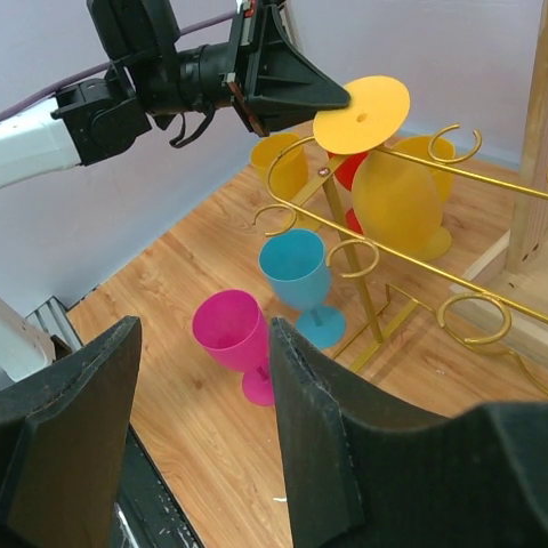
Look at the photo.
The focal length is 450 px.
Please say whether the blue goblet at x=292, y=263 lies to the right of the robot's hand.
yes
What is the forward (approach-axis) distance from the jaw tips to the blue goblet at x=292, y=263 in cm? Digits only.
30.6
